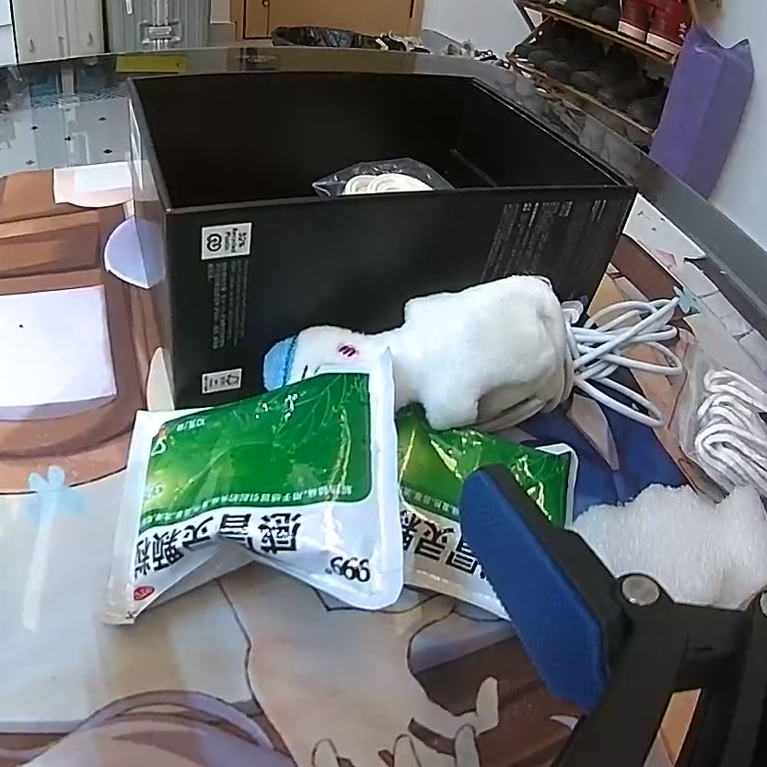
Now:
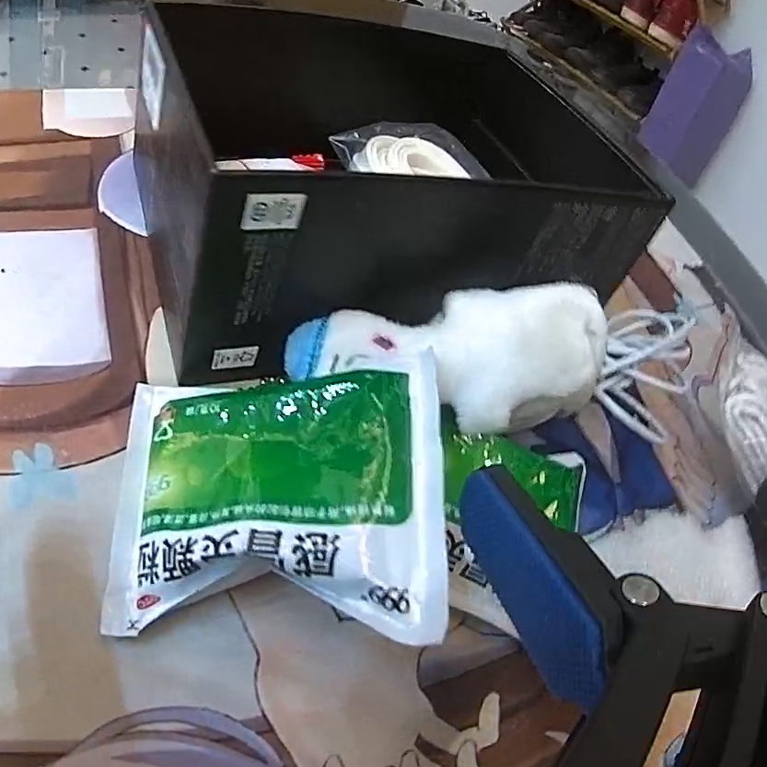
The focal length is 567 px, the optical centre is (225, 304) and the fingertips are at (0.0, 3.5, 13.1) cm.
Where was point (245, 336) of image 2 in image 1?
[227, 359]
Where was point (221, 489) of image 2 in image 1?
[203, 487]
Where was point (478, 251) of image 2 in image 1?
[445, 262]
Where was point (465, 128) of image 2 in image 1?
[443, 159]
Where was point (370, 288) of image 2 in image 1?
[342, 307]
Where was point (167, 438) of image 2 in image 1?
[161, 452]
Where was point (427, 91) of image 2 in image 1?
[404, 129]
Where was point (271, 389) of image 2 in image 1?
[250, 401]
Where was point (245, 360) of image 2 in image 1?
[232, 383]
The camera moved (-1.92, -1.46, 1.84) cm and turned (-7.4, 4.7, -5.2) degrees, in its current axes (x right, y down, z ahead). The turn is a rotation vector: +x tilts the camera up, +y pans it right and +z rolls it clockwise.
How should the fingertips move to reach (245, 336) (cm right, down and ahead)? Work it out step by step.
Match in image 1: (227, 359)
Lens distortion: small
Corrected for the turn = (227, 359) rotated by (7.4, -4.7, 5.2) degrees = (179, 284)
Shift in x = 179 - 245 = -66 px
Pixels from centre = 179 - 225 = -46 px
Depth = (focal length × move right - pixels from centre × move ahead) / shift = (567 × (-1.92) - (-46) × 1.84) / (-66) = (-1088.64 - (-84.64)) / (-66) = -1004 / (-66) = 15.2 cm
Right of the camera = (x - centre x) × depth / focal length = (245 - 225) × 15.2 / 567 = 0.5 cm
Down from the camera = (y - centre y) × depth / focal length = (336 - 304) × 15.2 / 567 = 0.9 cm
Offset = (right, down, depth) - fingertips = (0.5, 0.9, 15.2) - (0.0, 3.5, 13.1) = (0.5, -2.6, 2.1) cm
Between the fingers? no
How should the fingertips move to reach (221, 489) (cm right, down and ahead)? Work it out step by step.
Match in image 1: (203, 487)
Lens distortion: small
Corrected for the turn = (203, 487) rotated by (7.4, -4.7, 5.2) degrees = (145, 405)
Shift in y = 405 - 489 = -84 px
Pixels from centre = 405 - 304 = 101 px
Depth = (focal length × move down - pixels from centre × move ahead) / shift = (567 × (-1.46) - 101 × 1.84) / (-84) = (-827.82 - 185.84) / (-84) = -1013.66 / (-84) = 12.1 cm
Right of the camera = (x - centre x) × depth / focal length = (221 - 225) × 12.1 / 567 = -0.1 cm
Down from the camera = (y - centre y) × depth / focal length = (489 - 304) × 12.1 / 567 = 3.9 cm
Offset = (right, down, depth) - fingertips = (-0.1, 3.9, 12.1) - (0.0, 3.5, 13.1) = (-0.1, 0.4, -1.0) cm
Between the fingers? yes
